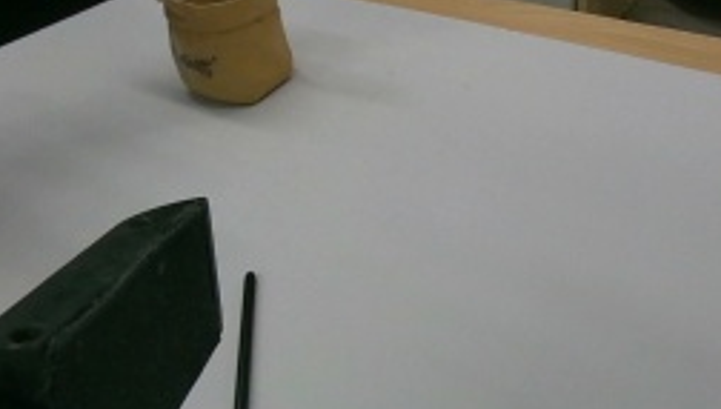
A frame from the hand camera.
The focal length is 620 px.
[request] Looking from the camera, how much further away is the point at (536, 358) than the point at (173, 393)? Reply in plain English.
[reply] With the point at (173, 393) set to zero depth, the point at (536, 358) sits at 17.2 centimetres.
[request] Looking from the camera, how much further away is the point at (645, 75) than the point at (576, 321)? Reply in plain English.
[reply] With the point at (576, 321) set to zero depth, the point at (645, 75) sits at 14.1 centimetres.
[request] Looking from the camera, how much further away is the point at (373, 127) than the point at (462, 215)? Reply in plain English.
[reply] With the point at (462, 215) set to zero depth, the point at (373, 127) sits at 7.7 centimetres.
